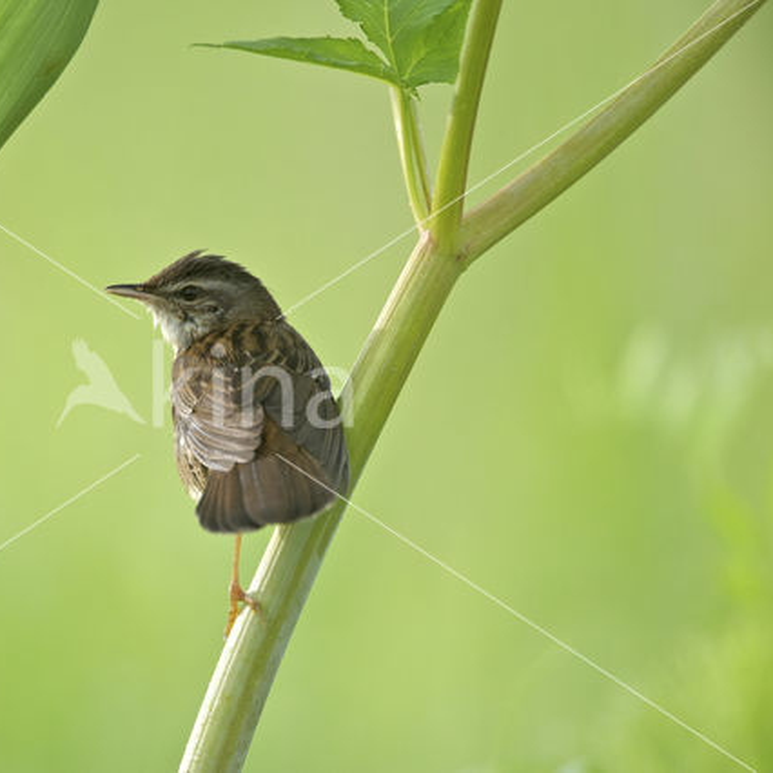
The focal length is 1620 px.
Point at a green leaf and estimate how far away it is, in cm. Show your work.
Location: (318, 53)
Edges: (202, 44), (389, 66)
Size in the image = √((389 − 202)² + (66 − 44)²) = 188 px
True size ≈ 5.8 cm
Distance = focal length × true size / size in the image = 1620 × 5.8 / 188 = 50.0 cm
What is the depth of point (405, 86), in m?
0.509
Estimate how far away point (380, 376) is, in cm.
48.7
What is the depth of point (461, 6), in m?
0.501
